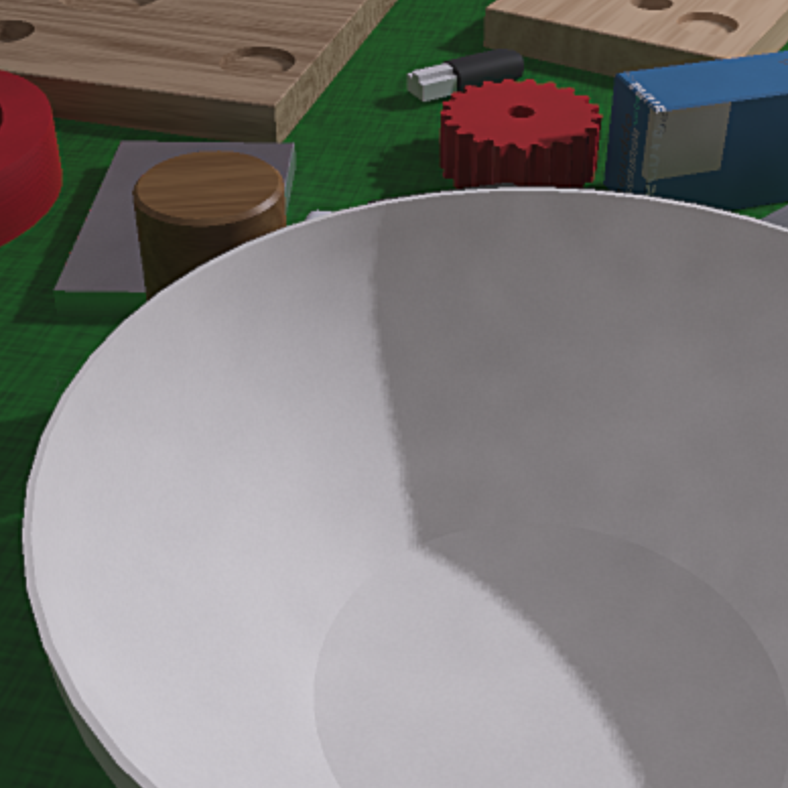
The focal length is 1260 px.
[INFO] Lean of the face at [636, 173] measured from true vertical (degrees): 0
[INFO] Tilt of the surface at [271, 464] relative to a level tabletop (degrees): 48
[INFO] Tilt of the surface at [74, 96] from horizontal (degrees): 90
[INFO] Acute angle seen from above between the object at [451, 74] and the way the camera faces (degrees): 61
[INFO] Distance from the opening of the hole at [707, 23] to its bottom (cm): 0.3
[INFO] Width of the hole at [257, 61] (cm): 2.8
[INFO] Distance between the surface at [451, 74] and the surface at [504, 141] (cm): 7.7
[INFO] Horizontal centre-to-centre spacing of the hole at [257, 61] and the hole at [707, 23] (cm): 17.5
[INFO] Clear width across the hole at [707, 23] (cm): 2.4
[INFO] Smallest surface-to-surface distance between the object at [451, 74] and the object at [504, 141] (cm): 2.7
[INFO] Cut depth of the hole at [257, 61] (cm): 0.4
